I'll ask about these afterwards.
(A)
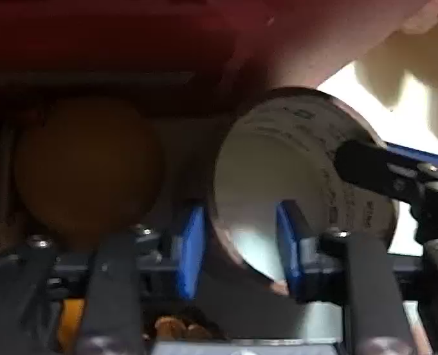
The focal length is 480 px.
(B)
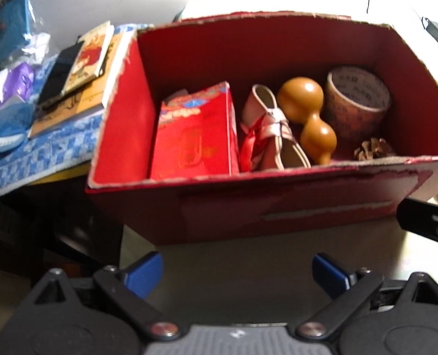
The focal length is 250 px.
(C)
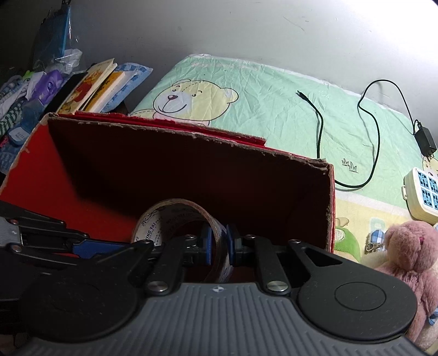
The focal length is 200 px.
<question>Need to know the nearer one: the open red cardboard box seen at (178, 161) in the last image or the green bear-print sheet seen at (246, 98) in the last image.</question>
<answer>The open red cardboard box.</answer>
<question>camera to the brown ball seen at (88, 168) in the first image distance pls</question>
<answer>About 0.163 m.</answer>
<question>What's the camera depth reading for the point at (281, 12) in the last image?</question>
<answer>About 0.324 m.</answer>
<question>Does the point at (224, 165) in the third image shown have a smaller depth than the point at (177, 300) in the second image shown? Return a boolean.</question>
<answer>True</answer>
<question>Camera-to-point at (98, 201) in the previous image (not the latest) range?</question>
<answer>About 0.148 m.</answer>
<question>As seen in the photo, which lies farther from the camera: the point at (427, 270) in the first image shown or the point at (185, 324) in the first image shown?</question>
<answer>The point at (185, 324) in the first image shown.</answer>
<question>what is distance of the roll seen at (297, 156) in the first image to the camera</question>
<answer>About 0.220 m.</answer>
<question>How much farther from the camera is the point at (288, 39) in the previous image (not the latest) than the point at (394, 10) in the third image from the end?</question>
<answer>0.103 m.</answer>
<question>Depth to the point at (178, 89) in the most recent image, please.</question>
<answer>About 0.385 m.</answer>
